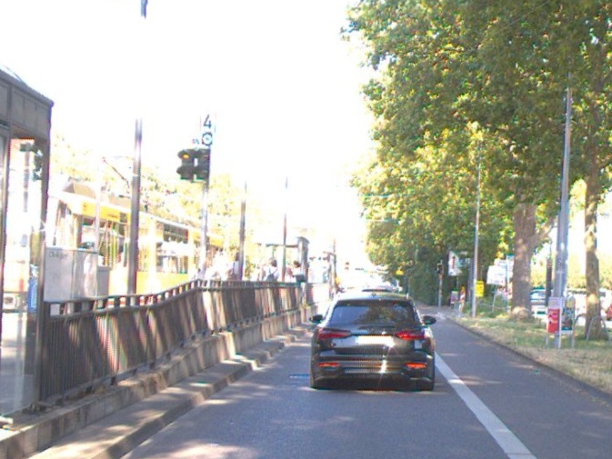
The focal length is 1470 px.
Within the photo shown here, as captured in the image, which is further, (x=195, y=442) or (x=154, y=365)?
(x=154, y=365)

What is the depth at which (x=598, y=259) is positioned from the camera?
4301 cm

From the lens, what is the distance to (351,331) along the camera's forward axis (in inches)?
824

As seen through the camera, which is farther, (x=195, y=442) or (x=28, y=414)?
(x=195, y=442)

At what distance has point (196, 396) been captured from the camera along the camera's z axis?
18.6 m

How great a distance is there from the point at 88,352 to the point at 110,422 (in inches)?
30.9

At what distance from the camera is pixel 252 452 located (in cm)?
1339

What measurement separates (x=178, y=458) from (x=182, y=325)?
29.9 ft

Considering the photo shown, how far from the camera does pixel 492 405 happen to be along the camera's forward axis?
731 inches

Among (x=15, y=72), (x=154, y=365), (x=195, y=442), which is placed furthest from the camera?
(x=154, y=365)

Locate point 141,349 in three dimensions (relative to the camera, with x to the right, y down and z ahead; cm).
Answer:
(-202, 141, 1822)

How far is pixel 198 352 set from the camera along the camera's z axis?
22912 millimetres

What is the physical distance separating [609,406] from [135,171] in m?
6.69

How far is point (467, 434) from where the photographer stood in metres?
15.0

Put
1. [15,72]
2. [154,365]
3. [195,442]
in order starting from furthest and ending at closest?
[154,365] → [195,442] → [15,72]

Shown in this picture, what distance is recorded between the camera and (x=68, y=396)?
14.2m

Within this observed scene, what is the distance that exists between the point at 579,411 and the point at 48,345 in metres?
7.91

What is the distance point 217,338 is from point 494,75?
15.5 m

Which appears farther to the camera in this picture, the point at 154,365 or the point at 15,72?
the point at 154,365

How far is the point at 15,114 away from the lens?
11.6m

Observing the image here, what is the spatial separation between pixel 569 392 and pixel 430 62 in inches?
867

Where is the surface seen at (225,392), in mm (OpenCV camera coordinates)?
(-1123, 2161, 20486)

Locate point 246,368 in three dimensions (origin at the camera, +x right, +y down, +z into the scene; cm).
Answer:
(-103, 232, 2585)
